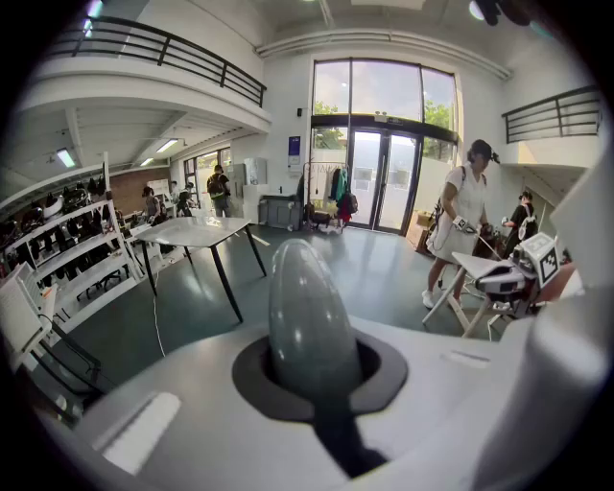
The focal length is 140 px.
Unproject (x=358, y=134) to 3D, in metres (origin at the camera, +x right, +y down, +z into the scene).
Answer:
(1.090, -2.444, 2.727)

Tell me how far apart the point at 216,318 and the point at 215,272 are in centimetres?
76.9

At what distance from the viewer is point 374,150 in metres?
2.742

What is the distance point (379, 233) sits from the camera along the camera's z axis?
326.2 cm

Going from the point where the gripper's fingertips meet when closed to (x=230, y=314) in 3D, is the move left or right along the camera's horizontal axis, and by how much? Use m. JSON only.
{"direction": "left", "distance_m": 0.715}

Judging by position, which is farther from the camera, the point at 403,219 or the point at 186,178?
the point at 186,178

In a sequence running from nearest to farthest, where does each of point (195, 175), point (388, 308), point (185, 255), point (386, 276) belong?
1. point (388, 308)
2. point (386, 276)
3. point (185, 255)
4. point (195, 175)

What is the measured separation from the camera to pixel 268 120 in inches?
106.73

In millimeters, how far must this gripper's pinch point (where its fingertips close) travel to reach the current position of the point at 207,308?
1528

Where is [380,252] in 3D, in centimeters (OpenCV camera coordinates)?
(122.0, 16.9, 236.1)

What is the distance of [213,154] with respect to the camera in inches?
153.50

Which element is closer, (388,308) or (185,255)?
(388,308)

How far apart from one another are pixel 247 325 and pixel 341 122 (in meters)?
3.945

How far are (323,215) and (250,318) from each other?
2684mm

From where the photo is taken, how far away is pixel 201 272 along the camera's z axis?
63.75 inches

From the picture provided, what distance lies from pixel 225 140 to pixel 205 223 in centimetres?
373.5

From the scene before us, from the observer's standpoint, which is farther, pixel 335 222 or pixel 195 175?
pixel 195 175

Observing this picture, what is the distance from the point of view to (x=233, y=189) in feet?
11.142

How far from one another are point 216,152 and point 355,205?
15.360 feet

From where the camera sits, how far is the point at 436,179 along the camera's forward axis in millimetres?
2465

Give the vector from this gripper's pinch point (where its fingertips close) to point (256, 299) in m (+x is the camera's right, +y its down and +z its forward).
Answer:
(-0.531, 0.505, 1.213)

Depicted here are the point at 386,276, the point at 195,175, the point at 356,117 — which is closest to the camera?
the point at 386,276

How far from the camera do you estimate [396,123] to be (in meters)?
2.272

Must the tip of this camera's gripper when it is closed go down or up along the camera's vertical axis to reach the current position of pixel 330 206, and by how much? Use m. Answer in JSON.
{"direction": "up", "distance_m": 0.913}

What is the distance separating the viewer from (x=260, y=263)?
1565 millimetres

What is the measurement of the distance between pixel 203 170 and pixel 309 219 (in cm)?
452.3

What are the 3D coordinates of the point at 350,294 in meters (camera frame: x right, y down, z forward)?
(0.429, 0.548, 1.445)
